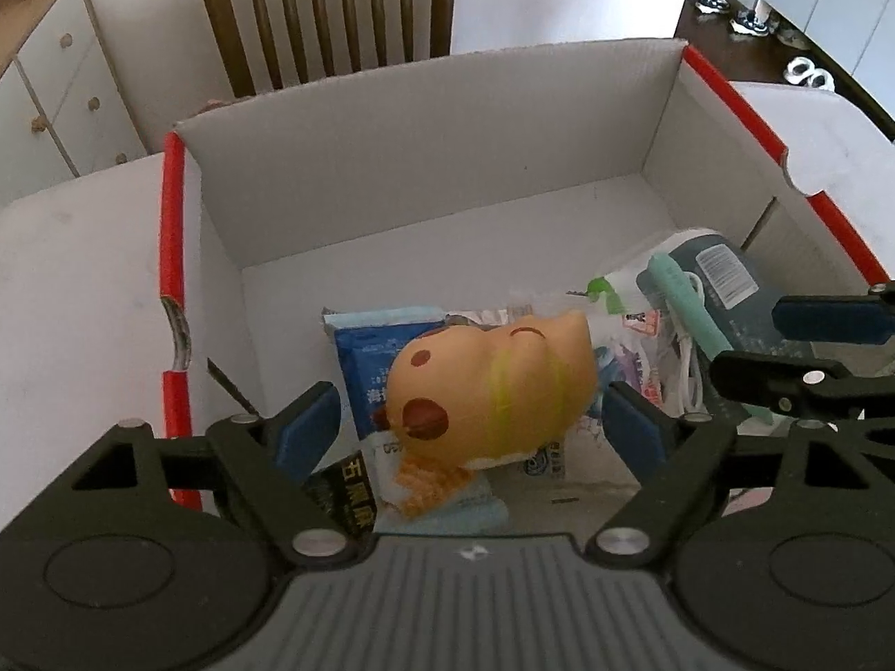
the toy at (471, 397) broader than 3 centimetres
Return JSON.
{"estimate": true}

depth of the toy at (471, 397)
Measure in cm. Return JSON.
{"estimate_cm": 14.9}

